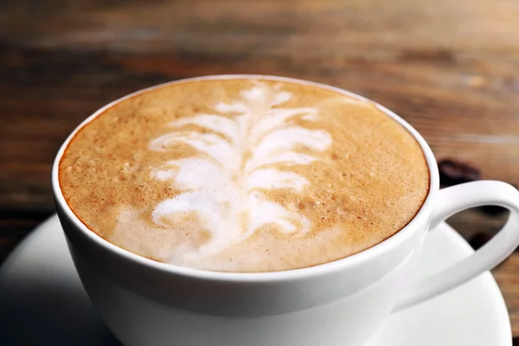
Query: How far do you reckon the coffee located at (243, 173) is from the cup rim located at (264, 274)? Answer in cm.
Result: 3.9
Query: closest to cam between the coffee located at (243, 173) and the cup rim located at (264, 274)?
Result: cup rim
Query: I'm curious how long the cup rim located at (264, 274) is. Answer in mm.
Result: 82
